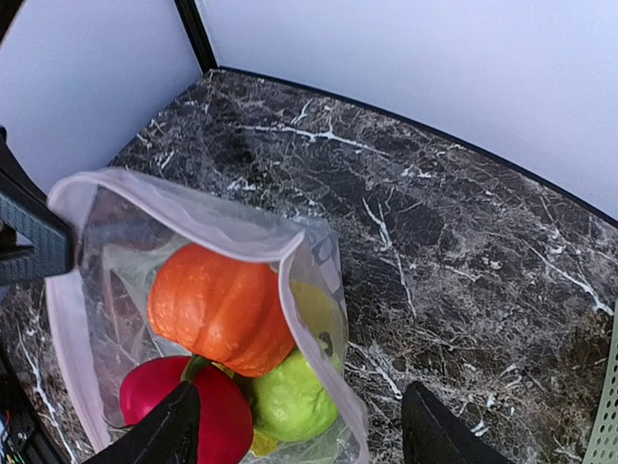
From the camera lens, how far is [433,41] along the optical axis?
382 millimetres

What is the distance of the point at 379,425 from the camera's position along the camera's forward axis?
295 millimetres

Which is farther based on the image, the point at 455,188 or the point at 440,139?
the point at 440,139

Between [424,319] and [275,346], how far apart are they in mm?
247

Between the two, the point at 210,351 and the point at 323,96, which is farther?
the point at 323,96

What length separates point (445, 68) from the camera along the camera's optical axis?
1.325ft

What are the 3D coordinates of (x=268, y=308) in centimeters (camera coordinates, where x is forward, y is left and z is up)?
(14.9, 1.4, -3.5)

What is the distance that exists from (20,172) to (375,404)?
0.346m

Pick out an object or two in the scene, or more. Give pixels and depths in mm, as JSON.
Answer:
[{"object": "tomato", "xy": [220, 304], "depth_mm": 138}]

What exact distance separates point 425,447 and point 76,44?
2.216 feet

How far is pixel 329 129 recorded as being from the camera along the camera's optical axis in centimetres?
50.8

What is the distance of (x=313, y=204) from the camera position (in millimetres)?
439

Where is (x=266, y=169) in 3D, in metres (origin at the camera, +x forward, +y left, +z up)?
(0.482, 0.051, 0.093)

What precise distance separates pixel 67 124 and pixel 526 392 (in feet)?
2.636

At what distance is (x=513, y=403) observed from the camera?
277 millimetres

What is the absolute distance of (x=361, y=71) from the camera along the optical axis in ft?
1.635

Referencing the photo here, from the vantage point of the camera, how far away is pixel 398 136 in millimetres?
482

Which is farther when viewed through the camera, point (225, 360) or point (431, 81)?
point (431, 81)
